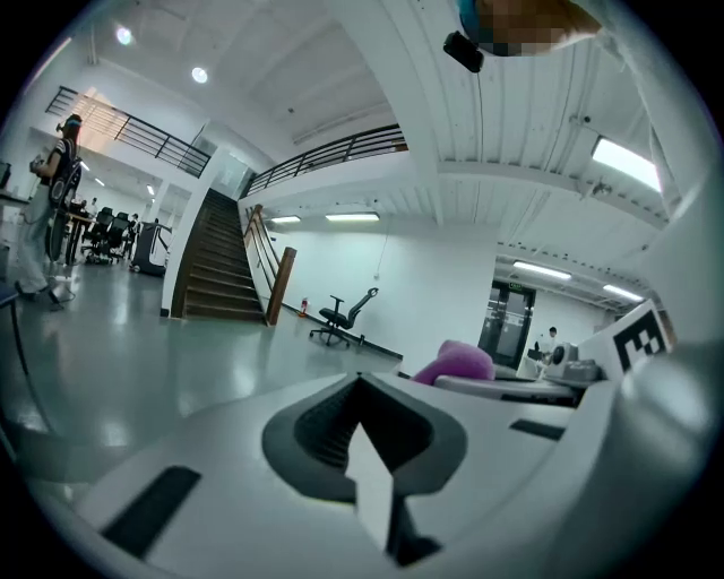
[request] How far is the spot at (276, 179) to the spot at (456, 314)? Use meters. Leave out the unit.
[reply] 4.76
[request] Estimate depth: the spot at (206, 235). Use meters. Leave out the unit.
[reply] 2.56
[request] Depth reading at the spot at (496, 284)? Use meters. Leave out the unit.
[reply] 4.03
[request] what depth is the spot at (209, 366) at
Use meters. Leave out the unit.
[reply] 1.03
